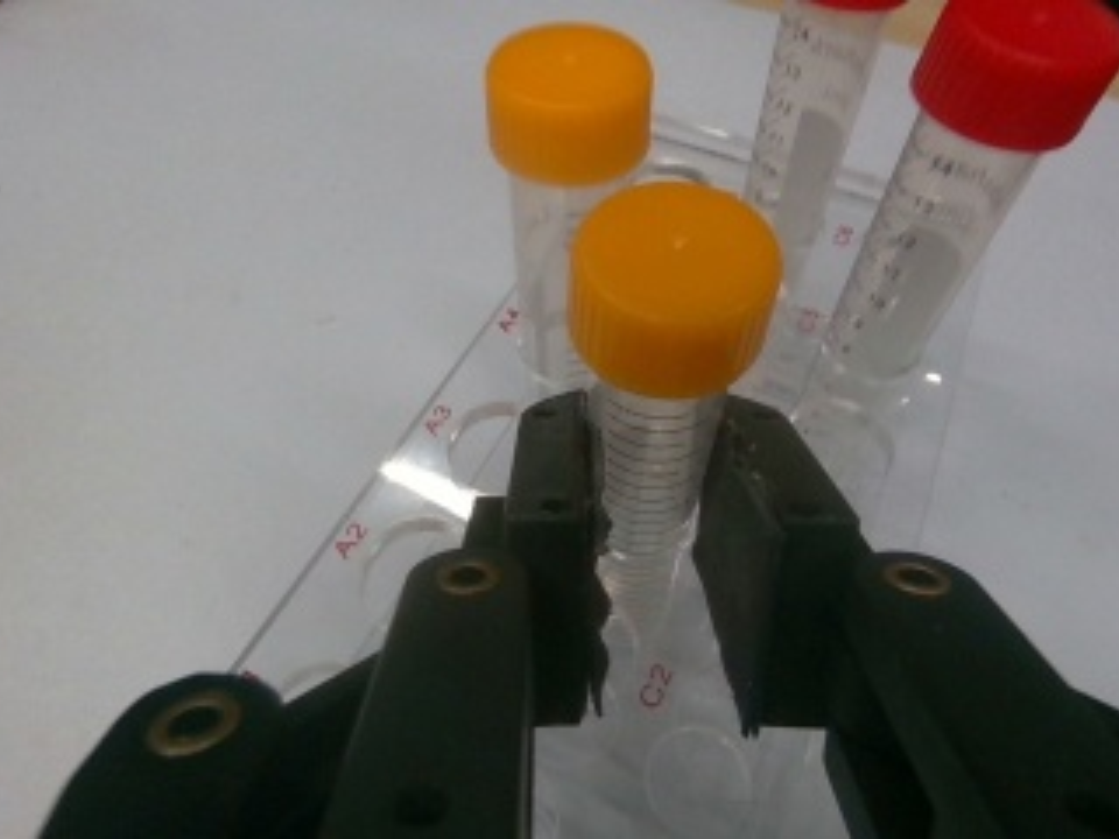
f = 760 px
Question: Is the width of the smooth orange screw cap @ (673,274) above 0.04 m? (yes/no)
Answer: no

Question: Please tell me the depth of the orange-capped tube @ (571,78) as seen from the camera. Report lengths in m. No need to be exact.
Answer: 0.09

